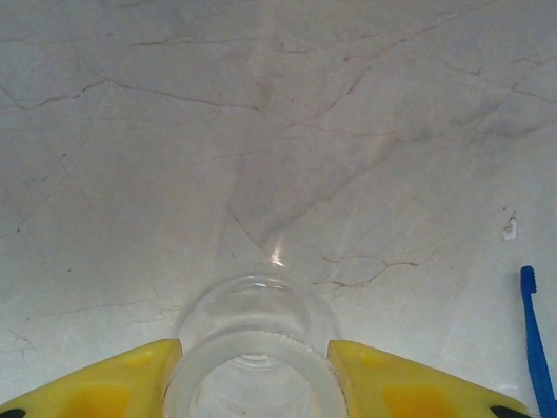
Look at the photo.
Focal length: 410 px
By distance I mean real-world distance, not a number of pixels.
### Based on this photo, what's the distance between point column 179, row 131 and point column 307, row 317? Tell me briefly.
Somewhere around 0.085 m.

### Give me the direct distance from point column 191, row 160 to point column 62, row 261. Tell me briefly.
Straight line: 0.063 m.

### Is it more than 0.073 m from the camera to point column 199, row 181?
yes

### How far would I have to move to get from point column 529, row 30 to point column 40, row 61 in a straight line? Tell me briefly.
~0.187 m

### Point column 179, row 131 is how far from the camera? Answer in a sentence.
Point column 179, row 131 sits about 0.155 m away.

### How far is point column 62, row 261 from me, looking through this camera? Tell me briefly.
0.152 m or so.

